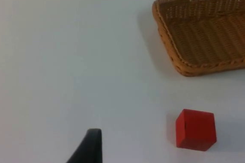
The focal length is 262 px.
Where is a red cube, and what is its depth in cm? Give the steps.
Pixel: (195, 130)
Edges: (175, 127), (216, 132)
Span in pixels = sqrt((216 - 175)^2 + (132 - 127)^2) = 41 px
Physical span: about 6.5 cm
Distance = focal length * physical span / span in pixels = 262 * 6.5 / 41 = 41.5 cm
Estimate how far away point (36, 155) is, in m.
0.413
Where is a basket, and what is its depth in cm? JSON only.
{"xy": [163, 37], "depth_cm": 51.3}
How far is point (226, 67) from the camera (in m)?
0.468
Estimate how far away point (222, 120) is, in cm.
47.2
